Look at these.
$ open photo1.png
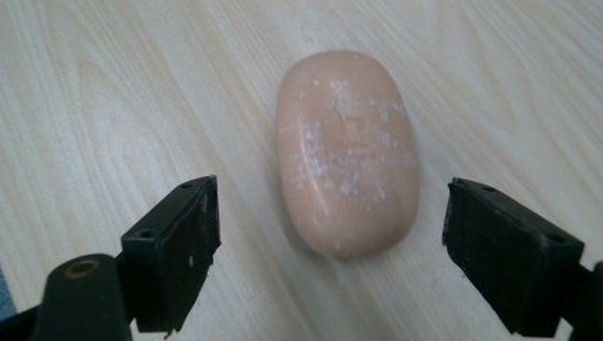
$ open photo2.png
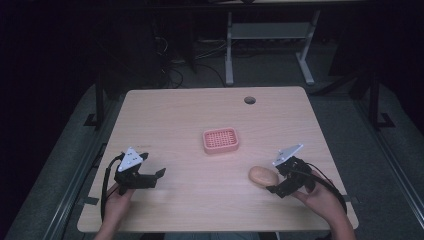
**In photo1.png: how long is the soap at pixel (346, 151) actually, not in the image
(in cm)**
8.9 centimeters

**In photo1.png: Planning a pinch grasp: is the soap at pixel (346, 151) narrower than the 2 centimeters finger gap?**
No

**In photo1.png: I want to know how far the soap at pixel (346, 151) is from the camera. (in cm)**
12.4 centimeters

